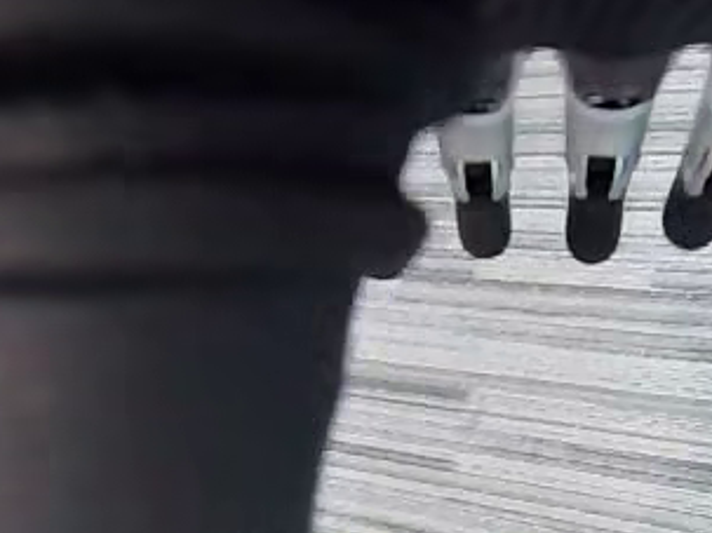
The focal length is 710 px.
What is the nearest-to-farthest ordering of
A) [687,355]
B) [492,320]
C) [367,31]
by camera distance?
1. [367,31]
2. [687,355]
3. [492,320]

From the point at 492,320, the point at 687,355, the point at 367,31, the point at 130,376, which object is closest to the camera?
the point at 367,31

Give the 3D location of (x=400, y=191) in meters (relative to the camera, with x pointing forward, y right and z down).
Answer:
(0.062, 0.004, -0.006)

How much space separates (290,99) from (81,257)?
0.082 ft

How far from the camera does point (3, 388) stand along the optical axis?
0.080 metres

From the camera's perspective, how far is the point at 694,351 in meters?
0.551

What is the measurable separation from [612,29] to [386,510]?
2.060 ft

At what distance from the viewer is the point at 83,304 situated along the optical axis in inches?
2.89

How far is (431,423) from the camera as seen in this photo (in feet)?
2.134

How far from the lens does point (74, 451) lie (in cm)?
8.0

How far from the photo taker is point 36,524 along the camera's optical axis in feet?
0.268

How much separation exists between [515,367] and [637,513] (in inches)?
6.72

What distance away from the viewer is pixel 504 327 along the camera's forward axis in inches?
25.60

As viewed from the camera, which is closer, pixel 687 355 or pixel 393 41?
pixel 393 41

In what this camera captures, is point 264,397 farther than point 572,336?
No

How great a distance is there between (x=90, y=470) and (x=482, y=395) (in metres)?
0.580

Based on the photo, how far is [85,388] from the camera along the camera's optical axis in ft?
0.257

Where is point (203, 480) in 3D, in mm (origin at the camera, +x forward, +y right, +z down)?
(83, -17, 24)

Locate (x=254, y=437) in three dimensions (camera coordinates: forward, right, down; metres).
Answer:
(0.065, -0.009, 0.016)

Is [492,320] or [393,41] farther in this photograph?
[492,320]

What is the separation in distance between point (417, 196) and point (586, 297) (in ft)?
0.730

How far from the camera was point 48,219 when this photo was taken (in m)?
0.073

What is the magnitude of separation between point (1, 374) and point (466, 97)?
5.4 cm
